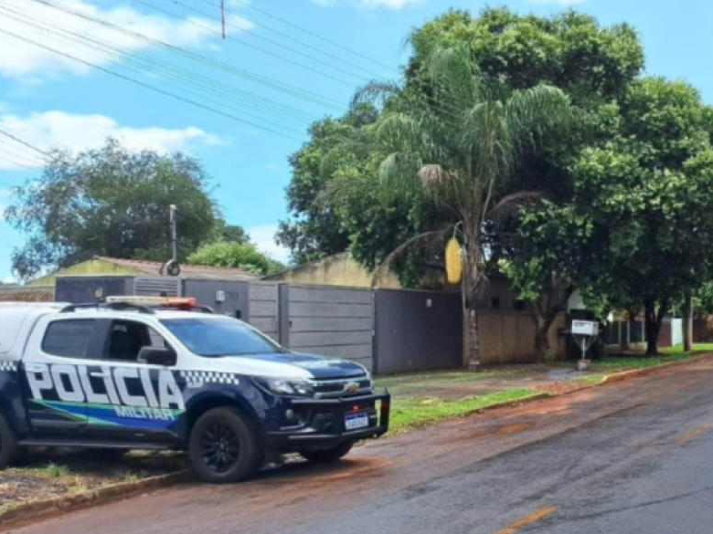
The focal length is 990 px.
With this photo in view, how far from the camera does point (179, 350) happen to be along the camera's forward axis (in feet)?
35.7

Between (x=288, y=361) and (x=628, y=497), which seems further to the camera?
(x=288, y=361)

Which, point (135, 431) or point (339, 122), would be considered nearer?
point (135, 431)

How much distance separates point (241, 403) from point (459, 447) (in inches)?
130

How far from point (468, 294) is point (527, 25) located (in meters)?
8.03

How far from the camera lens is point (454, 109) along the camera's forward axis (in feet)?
84.2

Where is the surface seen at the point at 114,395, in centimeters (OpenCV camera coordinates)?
(-269, 143, 1099)

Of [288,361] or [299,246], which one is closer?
[288,361]

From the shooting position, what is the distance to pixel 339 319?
2422 cm

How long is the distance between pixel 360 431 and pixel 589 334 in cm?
1833

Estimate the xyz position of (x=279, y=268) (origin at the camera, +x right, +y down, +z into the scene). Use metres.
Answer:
(-3.99, 0.09, 51.20)

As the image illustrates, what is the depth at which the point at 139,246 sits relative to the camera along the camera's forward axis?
5050cm

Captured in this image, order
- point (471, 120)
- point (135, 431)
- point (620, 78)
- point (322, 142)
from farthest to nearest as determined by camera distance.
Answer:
point (322, 142), point (620, 78), point (471, 120), point (135, 431)

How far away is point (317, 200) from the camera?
27.2m

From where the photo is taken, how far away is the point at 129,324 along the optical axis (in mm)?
11337

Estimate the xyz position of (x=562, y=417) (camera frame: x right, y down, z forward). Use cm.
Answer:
(327, 239, 1573)

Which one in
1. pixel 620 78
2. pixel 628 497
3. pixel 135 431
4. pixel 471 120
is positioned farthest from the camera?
pixel 620 78

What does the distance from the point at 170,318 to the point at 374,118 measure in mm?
28041

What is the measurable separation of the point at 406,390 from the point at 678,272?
1284cm

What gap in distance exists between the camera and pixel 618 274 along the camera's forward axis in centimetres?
2843

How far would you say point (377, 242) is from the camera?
1170 inches

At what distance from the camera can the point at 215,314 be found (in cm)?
1224

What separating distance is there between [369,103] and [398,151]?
159cm
